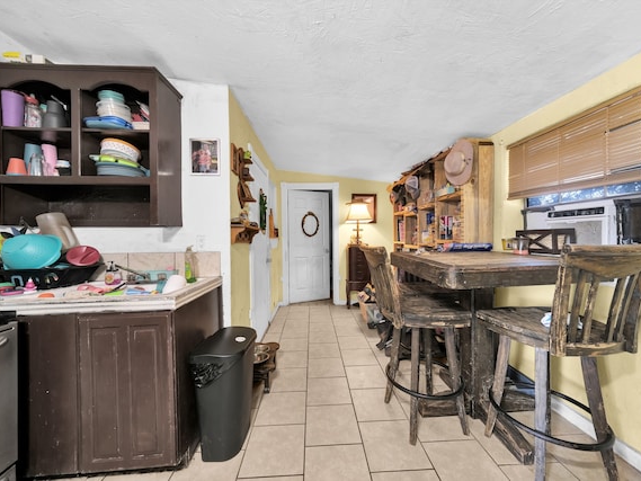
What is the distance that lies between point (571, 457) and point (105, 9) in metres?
3.24

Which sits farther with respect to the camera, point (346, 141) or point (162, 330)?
point (346, 141)

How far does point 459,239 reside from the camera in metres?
2.54

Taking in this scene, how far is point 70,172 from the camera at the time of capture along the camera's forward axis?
1.60 m

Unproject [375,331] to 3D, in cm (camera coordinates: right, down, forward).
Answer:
(68, 112, 320)

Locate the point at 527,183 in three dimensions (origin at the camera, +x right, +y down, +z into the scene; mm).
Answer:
(1614, -449, 2032)

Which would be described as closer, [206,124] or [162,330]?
[162,330]

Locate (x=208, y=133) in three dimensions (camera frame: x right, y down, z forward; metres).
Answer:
(-0.78, -0.75, 1.82)

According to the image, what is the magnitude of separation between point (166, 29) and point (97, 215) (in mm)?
1235

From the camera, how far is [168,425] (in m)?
1.26

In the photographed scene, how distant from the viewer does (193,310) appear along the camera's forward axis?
1.44 metres

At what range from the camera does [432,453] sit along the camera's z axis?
1.40 meters

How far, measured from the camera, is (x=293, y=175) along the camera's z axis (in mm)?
4278

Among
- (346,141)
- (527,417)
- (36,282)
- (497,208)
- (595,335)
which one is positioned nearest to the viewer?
(595,335)

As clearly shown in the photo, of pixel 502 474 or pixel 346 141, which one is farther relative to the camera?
pixel 346 141

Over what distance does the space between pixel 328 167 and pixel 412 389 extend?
10.2ft

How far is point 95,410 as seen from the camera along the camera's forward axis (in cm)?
122

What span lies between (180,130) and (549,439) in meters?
2.59

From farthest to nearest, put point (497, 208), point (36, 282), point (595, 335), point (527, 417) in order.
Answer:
1. point (497, 208)
2. point (527, 417)
3. point (36, 282)
4. point (595, 335)

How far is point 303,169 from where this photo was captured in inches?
161

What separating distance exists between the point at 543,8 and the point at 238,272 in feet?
7.33

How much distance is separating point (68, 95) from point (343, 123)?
6.31ft

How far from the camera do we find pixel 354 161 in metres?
3.53
